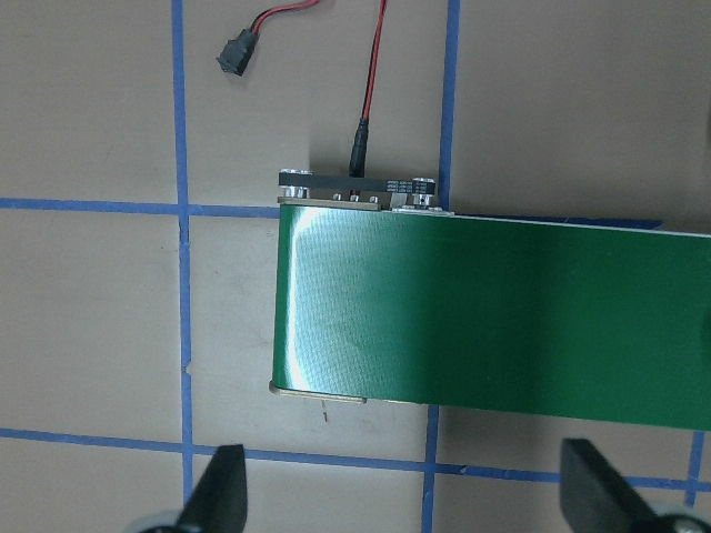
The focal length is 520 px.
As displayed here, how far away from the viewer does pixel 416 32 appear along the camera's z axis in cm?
43.2

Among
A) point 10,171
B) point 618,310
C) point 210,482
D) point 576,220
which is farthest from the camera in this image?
point 10,171

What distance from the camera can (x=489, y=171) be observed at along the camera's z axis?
0.443 m

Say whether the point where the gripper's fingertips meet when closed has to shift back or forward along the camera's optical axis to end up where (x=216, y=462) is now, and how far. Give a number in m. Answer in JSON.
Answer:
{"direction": "back", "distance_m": 0.027}

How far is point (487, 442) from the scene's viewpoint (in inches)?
18.89

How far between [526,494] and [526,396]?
0.482ft

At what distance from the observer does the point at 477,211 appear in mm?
449

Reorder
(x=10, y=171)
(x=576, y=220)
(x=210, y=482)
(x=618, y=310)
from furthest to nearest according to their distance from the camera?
(x=10, y=171)
(x=576, y=220)
(x=618, y=310)
(x=210, y=482)

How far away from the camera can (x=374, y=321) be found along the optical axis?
398 mm

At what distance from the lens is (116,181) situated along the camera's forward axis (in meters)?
0.474

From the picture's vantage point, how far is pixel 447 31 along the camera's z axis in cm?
42.9

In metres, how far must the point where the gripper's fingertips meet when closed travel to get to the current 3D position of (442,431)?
0.342

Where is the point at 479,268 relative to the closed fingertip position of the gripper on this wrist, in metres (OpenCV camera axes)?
(0.078, -0.058, 0.226)

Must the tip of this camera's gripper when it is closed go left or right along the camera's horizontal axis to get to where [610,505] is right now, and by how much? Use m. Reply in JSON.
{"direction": "right", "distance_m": 0.044}

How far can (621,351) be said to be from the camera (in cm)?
38.7

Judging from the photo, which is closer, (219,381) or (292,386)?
(292,386)

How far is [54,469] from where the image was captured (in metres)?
0.526

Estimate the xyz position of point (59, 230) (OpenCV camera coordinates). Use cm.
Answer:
(-28.3, -3.6, 48.7)

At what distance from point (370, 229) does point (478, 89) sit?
6.26 inches

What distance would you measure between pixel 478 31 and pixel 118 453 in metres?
0.520

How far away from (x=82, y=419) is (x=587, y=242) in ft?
1.621

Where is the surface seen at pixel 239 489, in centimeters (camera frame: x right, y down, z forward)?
(-3.2, 6.0, 14.0)

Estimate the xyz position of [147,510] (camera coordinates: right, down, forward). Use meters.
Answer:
(-0.215, 0.246, 0.524)

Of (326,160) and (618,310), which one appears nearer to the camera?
(618,310)

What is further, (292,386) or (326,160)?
(326,160)

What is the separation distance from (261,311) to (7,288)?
0.254 m

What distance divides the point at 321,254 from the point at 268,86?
16.6 cm
